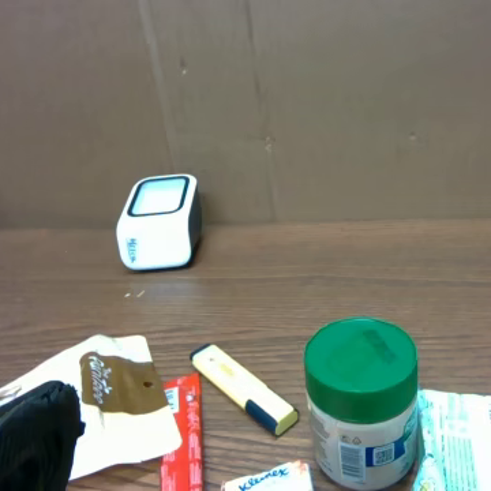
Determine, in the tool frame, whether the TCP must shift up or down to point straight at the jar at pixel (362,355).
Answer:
Down.
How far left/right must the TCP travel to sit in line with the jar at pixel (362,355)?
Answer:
Right by 3.8 centimetres.
